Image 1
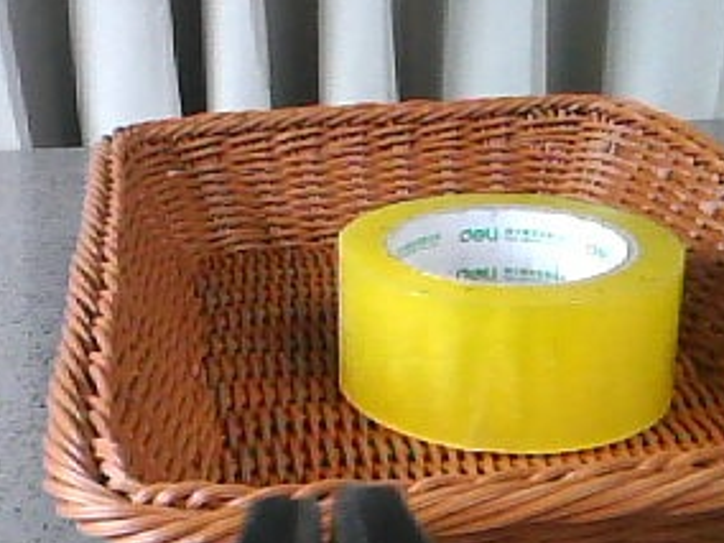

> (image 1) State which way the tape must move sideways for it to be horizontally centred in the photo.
left
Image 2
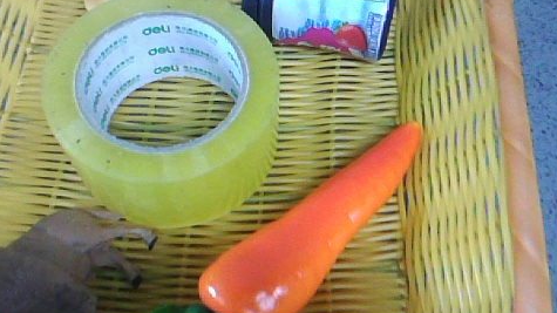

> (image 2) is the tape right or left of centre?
left
